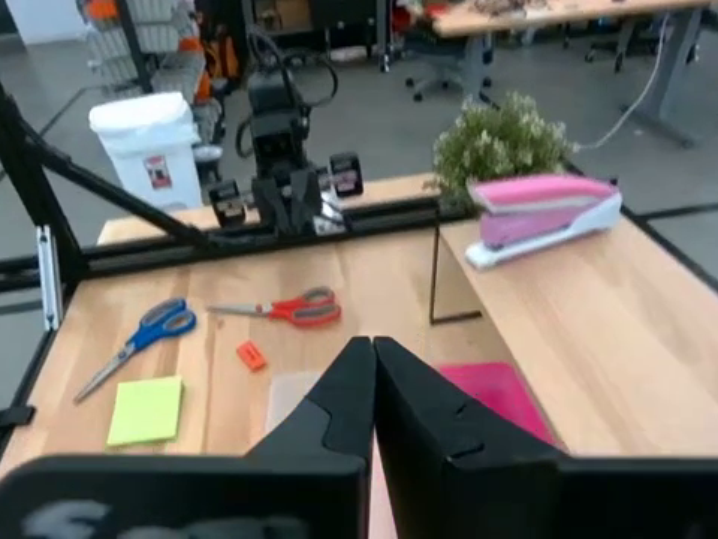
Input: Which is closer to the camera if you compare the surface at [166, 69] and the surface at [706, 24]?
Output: The nearer to the camera, of the surface at [166, 69] and the surface at [706, 24], is the surface at [166, 69].
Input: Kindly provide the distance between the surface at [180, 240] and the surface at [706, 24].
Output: The 3D distance between the surface at [180, 240] and the surface at [706, 24] comes to 3.81 metres.
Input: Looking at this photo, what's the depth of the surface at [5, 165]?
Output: The camera is separated from the surface at [5, 165] by 0.62 metres.
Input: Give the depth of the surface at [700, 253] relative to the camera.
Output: The distance from the camera to the surface at [700, 253] is 2.08 metres.
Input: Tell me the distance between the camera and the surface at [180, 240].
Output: Judging by eye, the surface at [180, 240] is 0.79 metres from the camera.
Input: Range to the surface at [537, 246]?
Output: The surface at [537, 246] lies at roughly 0.49 metres from the camera.
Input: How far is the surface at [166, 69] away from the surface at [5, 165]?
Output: The vector from the surface at [166, 69] to the surface at [5, 165] has a length of 2.39 metres.
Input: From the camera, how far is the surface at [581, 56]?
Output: Relative to the camera, the surface at [581, 56] sits at a depth of 4.09 metres.
